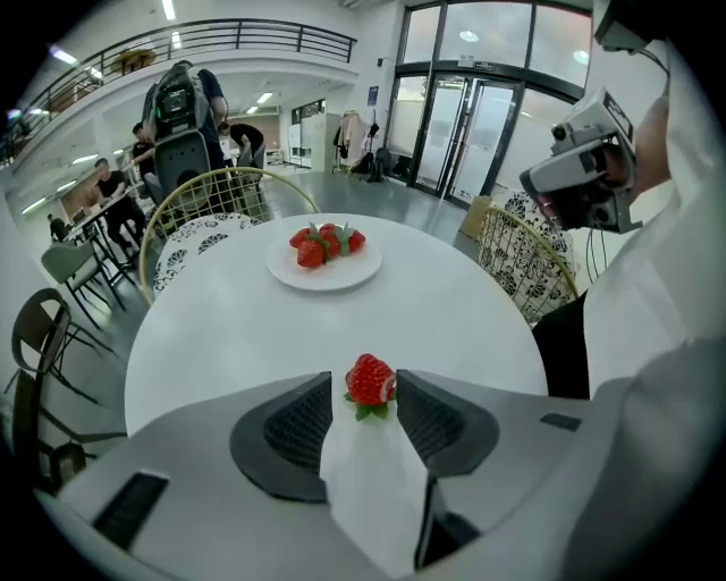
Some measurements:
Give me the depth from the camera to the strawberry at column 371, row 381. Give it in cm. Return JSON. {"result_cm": 10.4}
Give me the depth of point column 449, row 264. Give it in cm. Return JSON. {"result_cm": 25.7}
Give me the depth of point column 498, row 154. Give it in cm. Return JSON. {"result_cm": 192.4}
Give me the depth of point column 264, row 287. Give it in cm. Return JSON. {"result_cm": 18.2}
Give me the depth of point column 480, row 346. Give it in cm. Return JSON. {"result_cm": 15.7}
